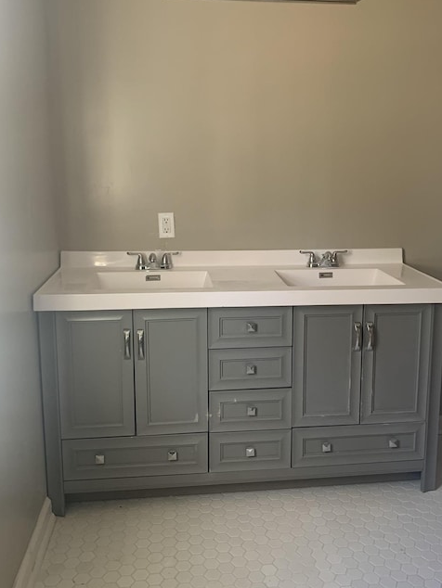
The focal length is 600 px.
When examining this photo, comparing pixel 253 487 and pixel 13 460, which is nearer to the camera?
pixel 13 460

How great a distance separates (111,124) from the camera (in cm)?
260

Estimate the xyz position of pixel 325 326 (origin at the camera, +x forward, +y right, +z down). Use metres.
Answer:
(2.39, 0.42, 0.13)

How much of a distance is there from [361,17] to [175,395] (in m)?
1.86

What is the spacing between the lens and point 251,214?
2746 millimetres

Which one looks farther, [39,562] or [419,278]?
[419,278]

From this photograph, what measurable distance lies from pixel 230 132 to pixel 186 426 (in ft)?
4.24

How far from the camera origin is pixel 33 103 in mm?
2251

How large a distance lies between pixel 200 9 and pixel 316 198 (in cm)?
98

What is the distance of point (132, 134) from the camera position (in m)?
2.62

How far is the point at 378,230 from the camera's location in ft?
9.24

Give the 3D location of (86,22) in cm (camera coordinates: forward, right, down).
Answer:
(250, -57, -116)

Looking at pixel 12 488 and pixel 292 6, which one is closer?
pixel 12 488

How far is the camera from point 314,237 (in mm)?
2797

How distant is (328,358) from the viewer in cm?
242

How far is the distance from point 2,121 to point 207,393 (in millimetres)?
1253

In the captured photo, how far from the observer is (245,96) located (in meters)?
2.63

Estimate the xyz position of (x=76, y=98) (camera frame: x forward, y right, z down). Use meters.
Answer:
(2.57, -0.62, -0.85)

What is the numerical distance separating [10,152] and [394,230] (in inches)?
69.5

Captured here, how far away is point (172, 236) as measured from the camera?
2.73m

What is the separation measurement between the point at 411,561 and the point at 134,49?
7.52 ft
